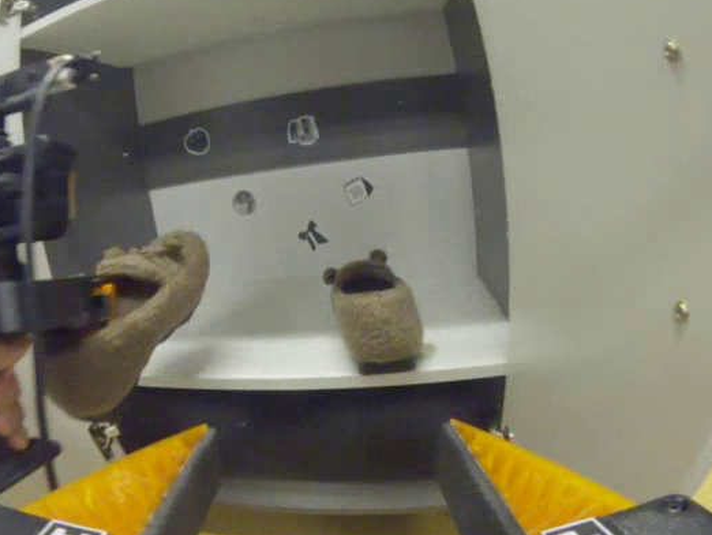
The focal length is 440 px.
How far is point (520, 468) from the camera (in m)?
0.105
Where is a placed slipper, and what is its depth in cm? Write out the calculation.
Pixel: (377, 315)
Edge pixels: (340, 330), (415, 301)
Apparent size = √((415 - 340)² + (330 - 301)²) = 80 px
Actual size ≈ 7.0 cm
Depth = focal length · actual size / apparent size = 440 · 7.0 / 80 = 38.5 cm
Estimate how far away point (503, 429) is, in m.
0.358
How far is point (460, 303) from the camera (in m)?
0.534
